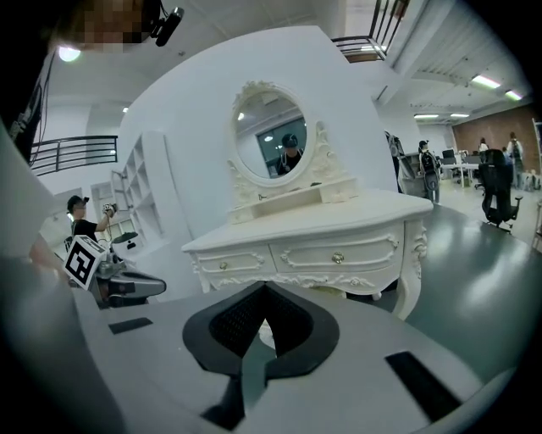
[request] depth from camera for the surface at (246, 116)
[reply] Around 0.693 metres.
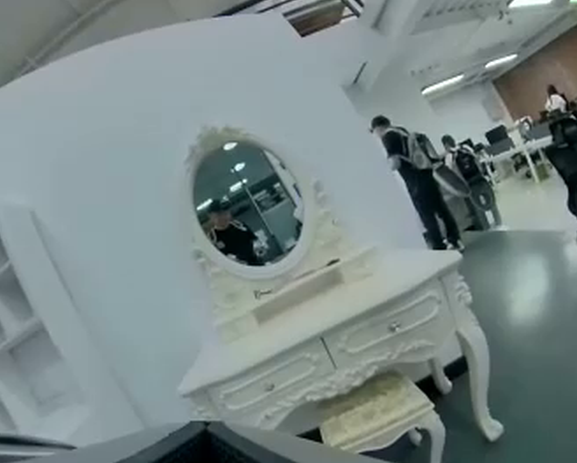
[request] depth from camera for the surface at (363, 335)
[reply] Around 0.749 metres.
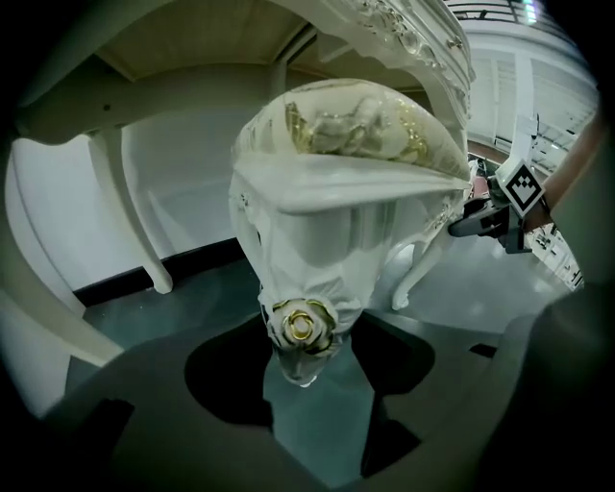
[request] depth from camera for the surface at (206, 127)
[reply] Around 0.278 metres.
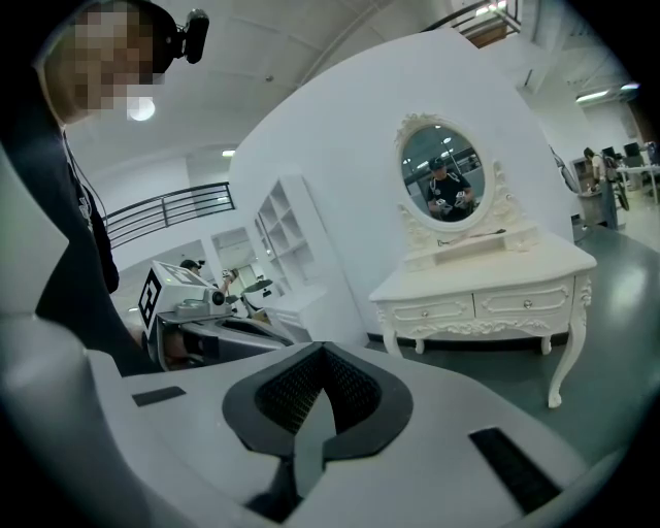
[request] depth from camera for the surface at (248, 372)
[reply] Around 0.061 metres.
